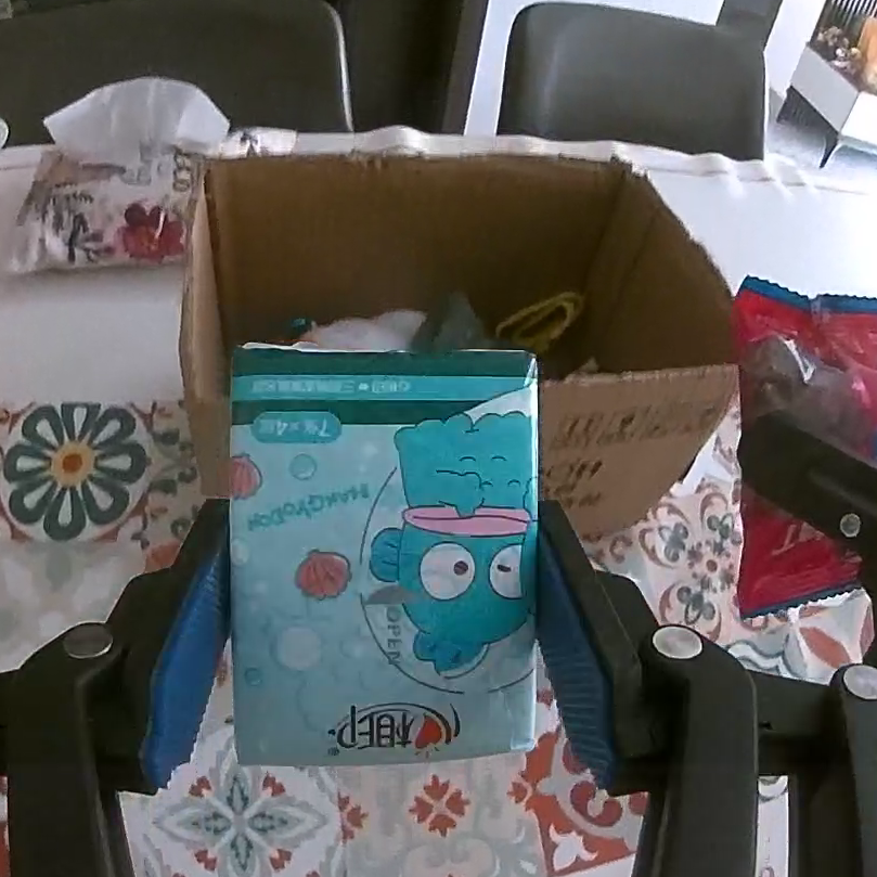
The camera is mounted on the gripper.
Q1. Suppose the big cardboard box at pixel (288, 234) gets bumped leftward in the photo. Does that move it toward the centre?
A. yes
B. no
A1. B. no

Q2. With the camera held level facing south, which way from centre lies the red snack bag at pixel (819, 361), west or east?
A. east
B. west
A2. B. west

